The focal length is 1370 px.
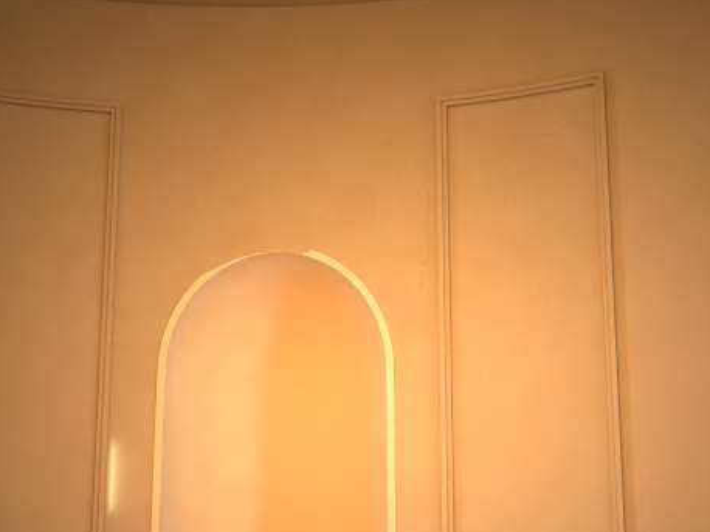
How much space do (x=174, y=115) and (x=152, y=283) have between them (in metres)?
0.75

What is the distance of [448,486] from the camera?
5.29m

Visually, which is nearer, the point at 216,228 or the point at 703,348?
the point at 703,348

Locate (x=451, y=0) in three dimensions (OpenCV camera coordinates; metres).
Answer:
(0.41, -1.12, 5.95)

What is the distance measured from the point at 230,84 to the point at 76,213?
2.83ft

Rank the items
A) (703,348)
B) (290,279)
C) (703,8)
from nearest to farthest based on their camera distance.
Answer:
1. (703,348)
2. (703,8)
3. (290,279)

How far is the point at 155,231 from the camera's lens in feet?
18.8

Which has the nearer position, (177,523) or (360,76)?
(177,523)

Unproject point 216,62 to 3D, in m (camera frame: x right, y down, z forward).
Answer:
(-0.59, -0.86, 6.00)

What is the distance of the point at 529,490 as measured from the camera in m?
5.20

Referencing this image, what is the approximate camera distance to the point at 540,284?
544cm

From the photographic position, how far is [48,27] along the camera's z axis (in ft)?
19.5

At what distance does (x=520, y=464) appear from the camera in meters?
5.25

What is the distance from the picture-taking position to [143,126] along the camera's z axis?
588 centimetres

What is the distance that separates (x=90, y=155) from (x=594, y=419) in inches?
92.3

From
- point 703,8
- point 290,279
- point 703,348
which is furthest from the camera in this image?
point 290,279

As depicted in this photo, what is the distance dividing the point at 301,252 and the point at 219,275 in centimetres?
36

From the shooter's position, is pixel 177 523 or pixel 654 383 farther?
pixel 177 523

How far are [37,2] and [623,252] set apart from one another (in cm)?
268

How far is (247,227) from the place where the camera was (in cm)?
576

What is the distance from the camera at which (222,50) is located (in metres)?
6.01

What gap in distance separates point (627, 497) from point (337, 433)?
137cm

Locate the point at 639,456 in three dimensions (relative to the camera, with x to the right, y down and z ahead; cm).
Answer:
(106, 71, 507)
